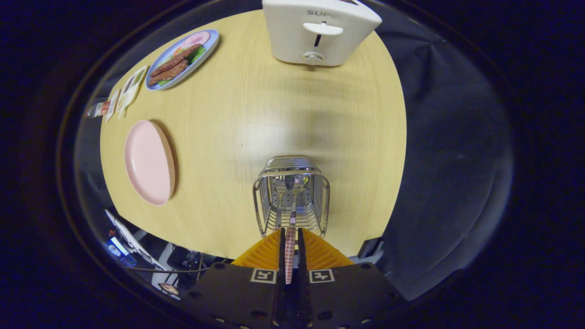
Need the closer of pixel (345,247) and pixel (184,125) to the camera.
=> Pixel (184,125)
Which is at less depth: pixel (381,199) or pixel (181,106)?
=> Pixel (181,106)
Pixel (345,247) and pixel (184,125): distance? A rough figure will do. Write numbers in words.
=> Forty-six centimetres
Kindly provide the distance between pixel (337,214) and pixel (296,183). A rough figure will do. Write numbers in words.
=> Eleven centimetres
camera to pixel (383,167) distance pls
A rough figure will do. Write numbers in words.
=> Twenty-five centimetres
how far is it pixel (383,167) to pixel (181,106)
A rough figure will do. Write numbers in words.
=> Forty-two centimetres
